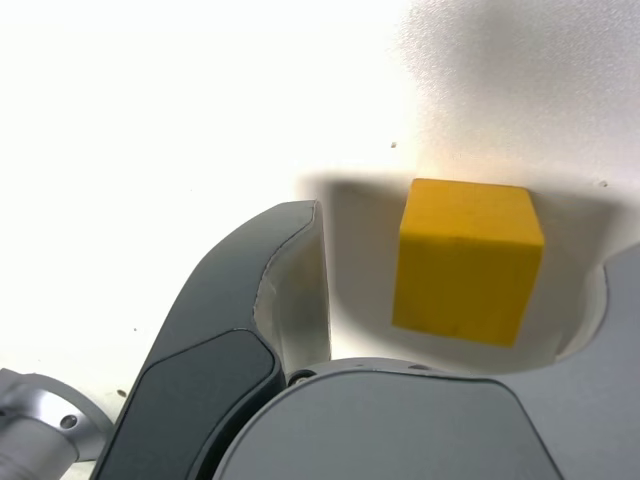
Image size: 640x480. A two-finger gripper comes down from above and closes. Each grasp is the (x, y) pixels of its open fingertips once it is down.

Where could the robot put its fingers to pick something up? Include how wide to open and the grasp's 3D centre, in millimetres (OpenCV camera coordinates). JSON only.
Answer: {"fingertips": [[374, 230], [550, 255]], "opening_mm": 62, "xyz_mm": [51, 1, 142]}

